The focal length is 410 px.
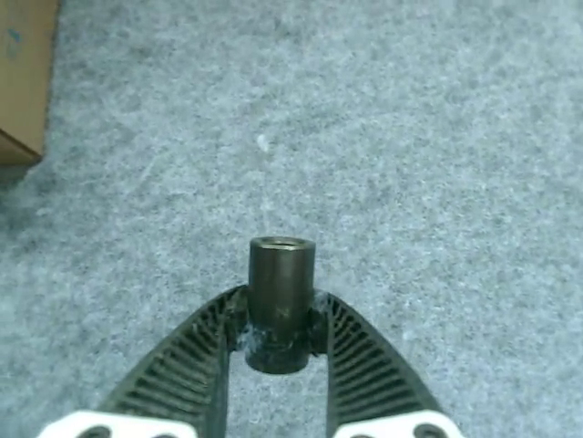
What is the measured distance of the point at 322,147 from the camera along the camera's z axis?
18.9cm

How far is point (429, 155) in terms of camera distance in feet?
0.61

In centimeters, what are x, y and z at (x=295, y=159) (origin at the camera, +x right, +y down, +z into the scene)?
(-0.3, -2.7, 18.7)

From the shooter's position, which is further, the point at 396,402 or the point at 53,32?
the point at 53,32

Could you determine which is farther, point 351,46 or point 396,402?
point 351,46

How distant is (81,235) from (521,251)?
0.19 meters

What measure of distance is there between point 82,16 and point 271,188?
5.45 inches

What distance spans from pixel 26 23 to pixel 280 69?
0.382ft

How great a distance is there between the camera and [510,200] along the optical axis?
0.18 m

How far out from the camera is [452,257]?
0.568ft

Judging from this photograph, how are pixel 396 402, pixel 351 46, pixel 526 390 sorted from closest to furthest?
pixel 396 402 < pixel 526 390 < pixel 351 46

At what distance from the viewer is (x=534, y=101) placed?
191mm

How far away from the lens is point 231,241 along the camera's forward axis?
0.18 m

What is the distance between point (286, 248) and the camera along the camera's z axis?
11.0 cm

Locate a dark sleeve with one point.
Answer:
(281, 284)

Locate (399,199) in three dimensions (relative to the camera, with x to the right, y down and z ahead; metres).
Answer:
(0.043, -0.009, 0.181)

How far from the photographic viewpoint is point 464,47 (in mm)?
200

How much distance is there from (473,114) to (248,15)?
0.398ft
